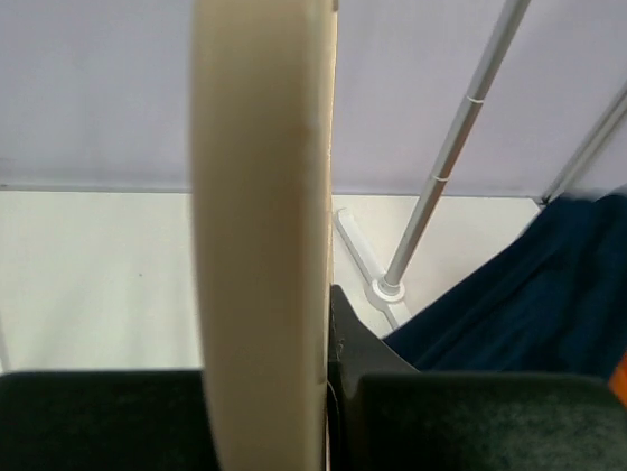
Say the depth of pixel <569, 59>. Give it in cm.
about 78.3 cm
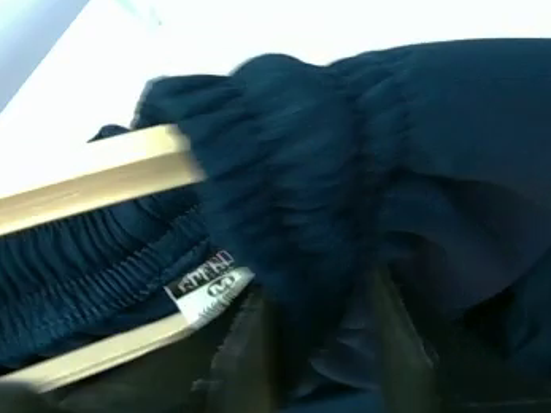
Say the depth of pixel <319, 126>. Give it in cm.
about 12.1 cm
